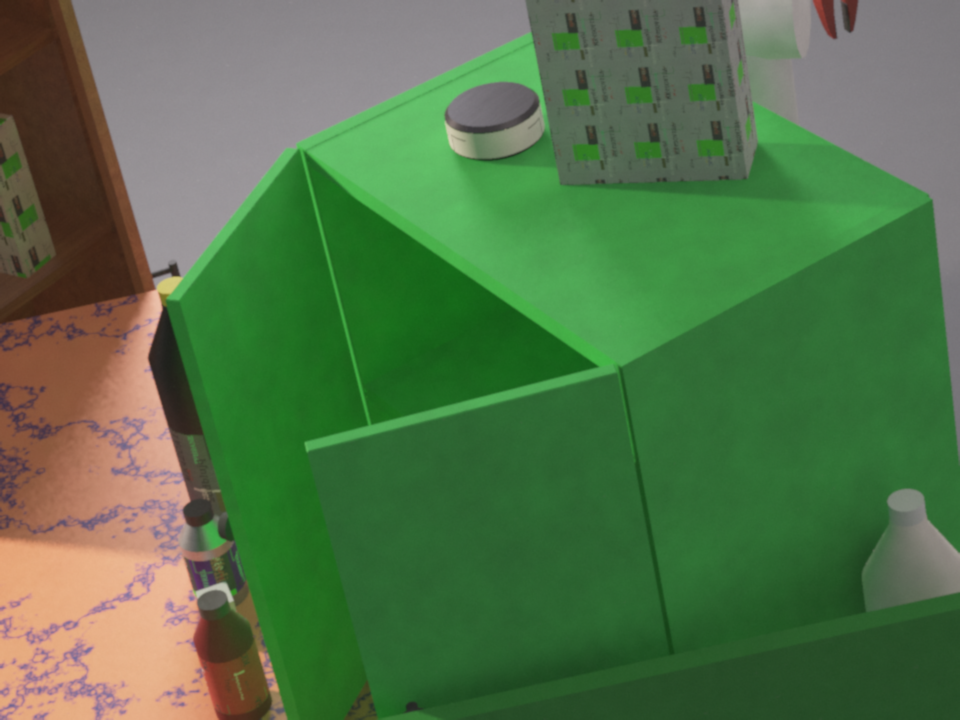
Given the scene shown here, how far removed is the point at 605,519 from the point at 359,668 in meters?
0.571

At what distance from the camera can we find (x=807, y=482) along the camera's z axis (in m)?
2.274

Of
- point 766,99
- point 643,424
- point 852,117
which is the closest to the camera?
point 643,424

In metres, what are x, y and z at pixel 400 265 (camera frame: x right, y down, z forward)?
(-0.075, -0.089, 2.585)

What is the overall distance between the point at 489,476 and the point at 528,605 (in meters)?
0.134

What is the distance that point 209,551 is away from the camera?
278.2 centimetres

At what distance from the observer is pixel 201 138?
5.089 m

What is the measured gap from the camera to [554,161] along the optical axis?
7.805ft

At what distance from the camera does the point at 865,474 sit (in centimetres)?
231.0

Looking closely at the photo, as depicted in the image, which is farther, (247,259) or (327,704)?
(327,704)

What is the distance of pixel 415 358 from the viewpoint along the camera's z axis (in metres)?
2.640

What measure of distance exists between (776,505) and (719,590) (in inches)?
3.32

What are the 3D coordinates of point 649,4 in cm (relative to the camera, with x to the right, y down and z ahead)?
(13.7, -28.6, 222.1)

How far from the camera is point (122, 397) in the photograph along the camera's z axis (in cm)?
318.7

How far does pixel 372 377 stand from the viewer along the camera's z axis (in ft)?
8.598

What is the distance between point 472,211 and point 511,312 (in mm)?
352

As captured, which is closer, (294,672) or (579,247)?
(579,247)
